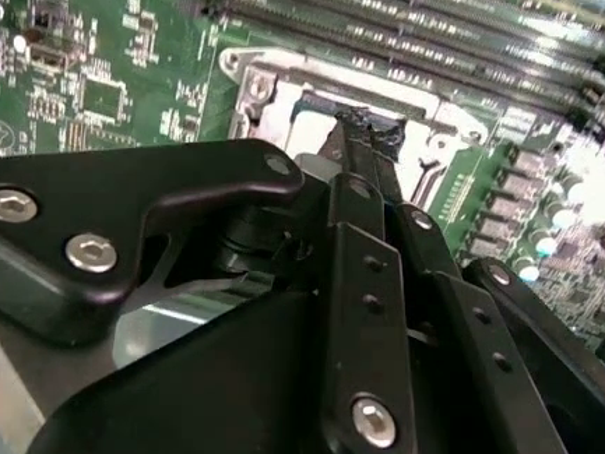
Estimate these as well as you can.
**Distance from camera: which is greater, point (50, 240) or point (229, 169)?**
point (229, 169)

**What distance is point (436, 31) from the camera at in cm? Just the number.**
18.3

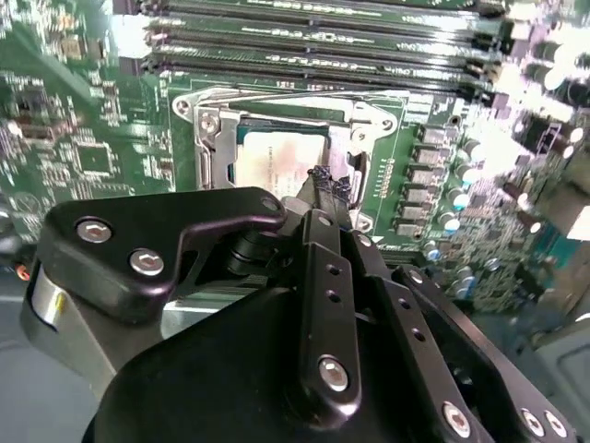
**Distance from camera: which is greater, point (454, 327) or point (560, 397)?**
point (560, 397)

**What distance is point (578, 233) from the camera at in cm? Just the number.**
17.0

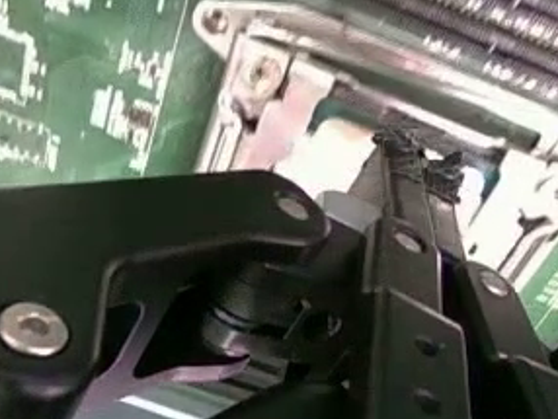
**Distance from camera: which is greater, point (201, 312) or point (235, 47)?**
point (235, 47)

**What distance is point (199, 190) from the camera at in cm? Just the number.**
10.6

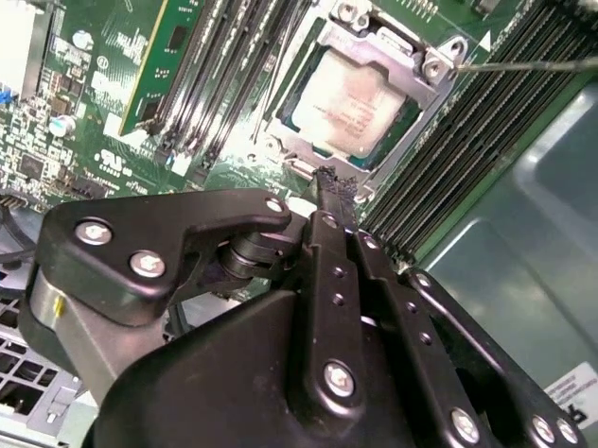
**Distance from camera: which is greater, point (133, 361) or point (202, 120)?**
point (202, 120)

**What distance is point (107, 43) from the camera at in cm? Just the number.**
17.0

